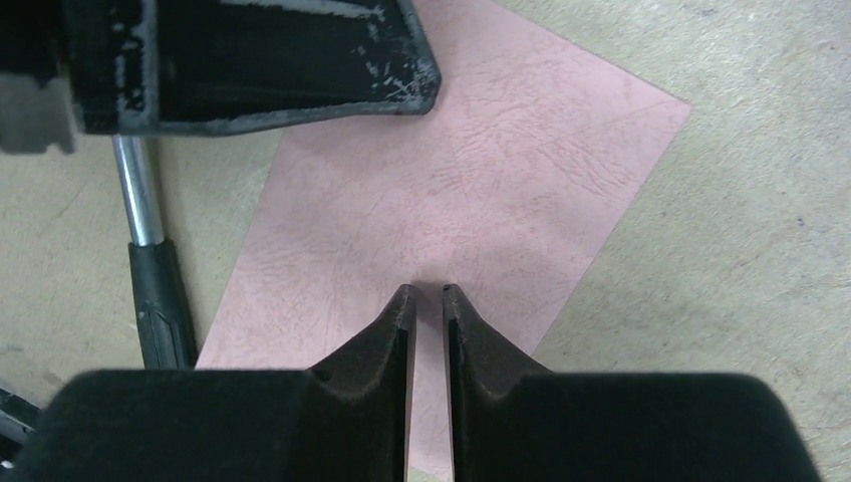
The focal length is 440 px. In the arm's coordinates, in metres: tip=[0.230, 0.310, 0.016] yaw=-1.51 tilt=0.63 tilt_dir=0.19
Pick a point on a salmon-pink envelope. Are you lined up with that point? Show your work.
Salmon-pink envelope: pixel (474, 195)
Spot straight below the gripper: (430, 315)
Offset right in the picture ≈ 0.015 m
Offset up in the picture ≈ 0.043 m
Picture right, in the arm's axes = (cos(yaw), sin(yaw)) = (cos(-1.51), sin(-1.51)) = (0.061, -0.998)
Picture up, in the arm's axes = (-sin(yaw), cos(yaw)) = (0.998, 0.061)
Move = offset right × picture right + offset up × picture up = 0.015 × (0.061, -0.998) + 0.043 × (0.998, 0.061) = (0.044, -0.012) m
Goal = tip + move = (0.230, 0.310) + (0.044, -0.012) = (0.274, 0.298) m
Distance to move = √(0.044² + (-0.012)²) = 0.046 m
Lined up (within 0.02 m)? 0.046 ≥ 0.02, so no
